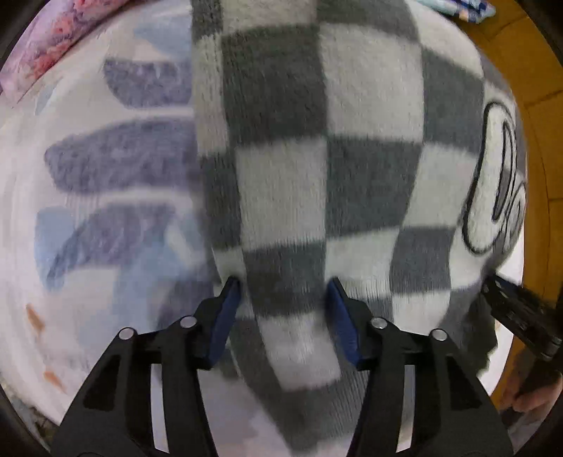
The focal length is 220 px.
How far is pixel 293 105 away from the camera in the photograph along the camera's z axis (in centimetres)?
11.5

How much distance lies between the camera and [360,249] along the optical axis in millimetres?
132

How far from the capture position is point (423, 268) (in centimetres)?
13.8

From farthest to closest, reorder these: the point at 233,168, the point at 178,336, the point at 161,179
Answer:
the point at 161,179
the point at 233,168
the point at 178,336

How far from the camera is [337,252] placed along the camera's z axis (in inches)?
5.09

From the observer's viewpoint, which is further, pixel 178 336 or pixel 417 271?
pixel 417 271

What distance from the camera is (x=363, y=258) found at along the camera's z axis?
0.435 ft

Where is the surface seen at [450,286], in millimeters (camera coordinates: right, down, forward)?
(142, 50, 135)

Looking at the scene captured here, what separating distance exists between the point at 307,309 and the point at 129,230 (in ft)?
0.503

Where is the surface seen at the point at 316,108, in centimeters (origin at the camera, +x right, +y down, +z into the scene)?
(2.2, -7.3, 11.7)

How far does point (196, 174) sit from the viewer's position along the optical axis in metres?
0.161

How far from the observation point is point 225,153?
0.117 m

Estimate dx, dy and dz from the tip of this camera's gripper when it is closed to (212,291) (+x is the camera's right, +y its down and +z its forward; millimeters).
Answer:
(-50, 12, 16)

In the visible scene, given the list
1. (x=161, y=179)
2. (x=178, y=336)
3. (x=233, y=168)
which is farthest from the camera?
(x=161, y=179)

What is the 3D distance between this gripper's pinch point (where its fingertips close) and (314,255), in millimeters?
27

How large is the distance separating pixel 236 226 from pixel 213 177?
3.1cm

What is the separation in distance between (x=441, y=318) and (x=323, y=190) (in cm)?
14.5

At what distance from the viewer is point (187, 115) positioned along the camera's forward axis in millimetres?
165

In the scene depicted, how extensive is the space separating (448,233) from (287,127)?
15.1 centimetres

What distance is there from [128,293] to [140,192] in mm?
86

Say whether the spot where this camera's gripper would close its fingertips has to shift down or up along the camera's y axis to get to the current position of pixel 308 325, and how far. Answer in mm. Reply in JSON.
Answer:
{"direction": "down", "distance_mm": 30}

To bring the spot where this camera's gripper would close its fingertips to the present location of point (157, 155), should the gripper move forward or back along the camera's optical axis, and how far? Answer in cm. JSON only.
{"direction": "forward", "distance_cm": 2.8}

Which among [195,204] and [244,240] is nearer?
[244,240]

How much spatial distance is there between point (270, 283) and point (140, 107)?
0.207m

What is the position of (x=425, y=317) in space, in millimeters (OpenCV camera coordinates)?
(115, 72, 132)

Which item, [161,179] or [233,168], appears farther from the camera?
[161,179]

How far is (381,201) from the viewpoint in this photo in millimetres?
130
